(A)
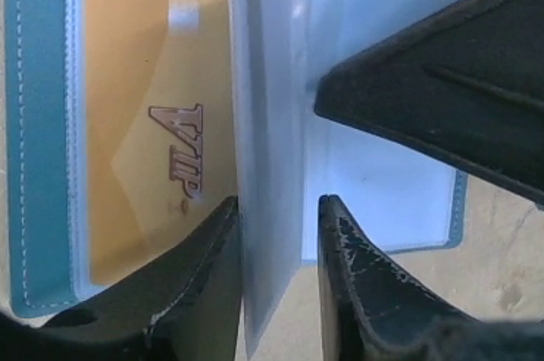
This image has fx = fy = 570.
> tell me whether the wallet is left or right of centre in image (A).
left
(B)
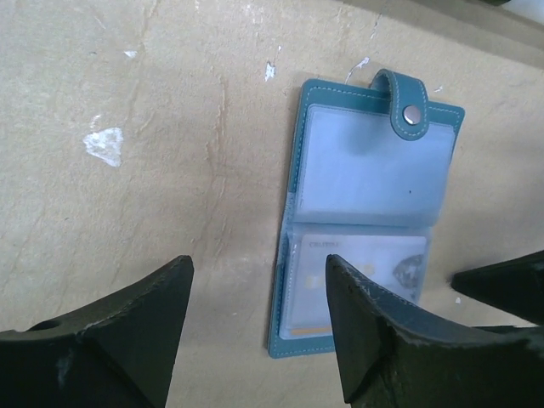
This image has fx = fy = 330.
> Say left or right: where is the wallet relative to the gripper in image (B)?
right
